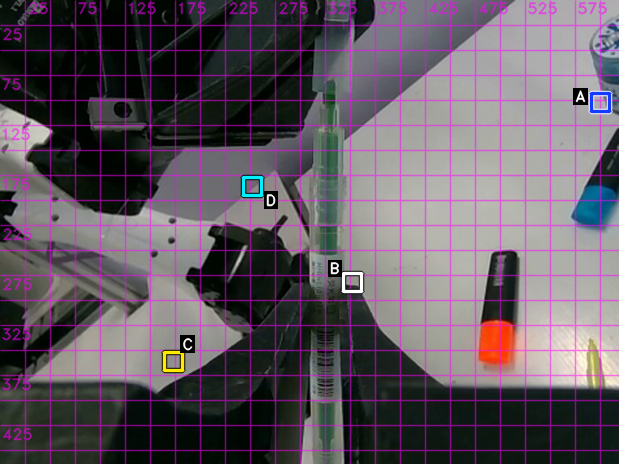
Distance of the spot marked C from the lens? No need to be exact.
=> Approximately 0.67 metres.
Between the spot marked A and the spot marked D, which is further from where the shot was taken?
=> The spot marked D is further.
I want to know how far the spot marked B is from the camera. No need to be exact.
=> Maybe 0.56 metres.
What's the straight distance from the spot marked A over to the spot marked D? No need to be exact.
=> approx 0.49 metres
